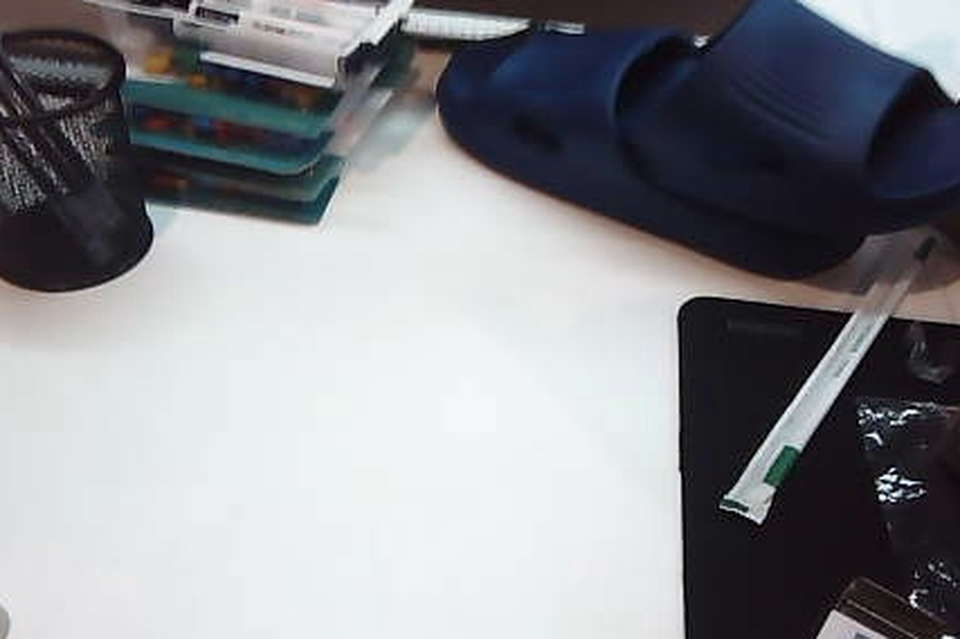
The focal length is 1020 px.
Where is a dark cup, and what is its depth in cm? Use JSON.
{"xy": [59, 203], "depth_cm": 50.0}
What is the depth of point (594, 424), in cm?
47.3
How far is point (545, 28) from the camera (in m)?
0.661
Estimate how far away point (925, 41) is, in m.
0.781
